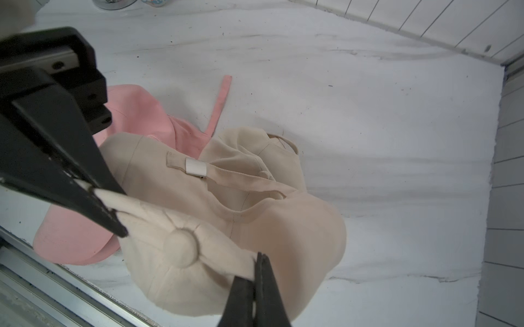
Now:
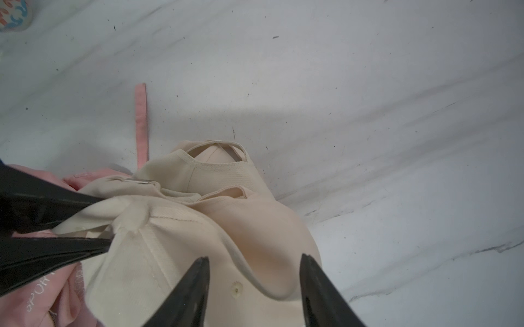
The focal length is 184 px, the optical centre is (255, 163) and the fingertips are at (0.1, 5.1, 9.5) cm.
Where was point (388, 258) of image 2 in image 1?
[363, 258]
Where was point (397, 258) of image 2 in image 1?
[370, 260]
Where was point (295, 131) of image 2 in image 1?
[325, 149]
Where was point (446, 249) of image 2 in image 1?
[404, 266]
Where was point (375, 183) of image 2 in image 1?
[369, 204]
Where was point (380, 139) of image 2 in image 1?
[380, 177]
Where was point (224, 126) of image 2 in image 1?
[277, 126]
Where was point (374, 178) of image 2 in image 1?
[369, 201]
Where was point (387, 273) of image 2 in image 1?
[360, 268]
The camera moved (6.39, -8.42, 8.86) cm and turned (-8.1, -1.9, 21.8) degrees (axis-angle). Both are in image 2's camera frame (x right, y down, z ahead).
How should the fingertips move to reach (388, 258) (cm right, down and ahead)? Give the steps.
Match in image 1: (363, 258)
Lens distortion: small
Without the rotation = (363, 258) rotated by (8.1, 1.9, -21.8) degrees = (389, 184)
Parallax in y = 184 - 258 = -74 px
Pixels from centre = 184 - 163 = 21 px
Depth = (focal length * move down - pixels from centre * move ahead) / parallax = (184 * (-8.42) - 21 * 8.86) / (-74) = (-1549.28 - 186.06) / (-74) = -1735.34 / (-74) = 23.5 cm
Right of the camera ~ 17.1 cm
Down from the camera ~ 11.4 cm
Offset = (right, down, depth) - fingertips = (17.1, 11.4, 23.5) - (0.1, 5.1, 9.5) = (17.0, 6.3, 14.0) cm
If I closed now, would that point be between the fingertips? no
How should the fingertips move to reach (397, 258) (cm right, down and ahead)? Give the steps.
Match in image 1: (370, 260)
Lens distortion: small
Without the rotation = (370, 260) rotated by (8.1, 1.9, -21.8) degrees = (396, 183)
Parallax in y = 183 - 258 = -75 px
Pixels from centre = 183 - 163 = 20 px
Depth = (focal length * move down - pixels from centre * move ahead) / parallax = (184 * (-8.42) - 20 * 8.86) / (-75) = (-1549.28 - 177.2) / (-75) = -1726.48 / (-75) = 23.0 cm
Right of the camera ~ 17.9 cm
Down from the camera ~ 11.2 cm
Offset = (right, down, depth) - fingertips = (17.9, 11.2, 23.0) - (0.1, 5.1, 9.5) = (17.8, 6.1, 13.5) cm
If I closed now, would that point be between the fingertips? no
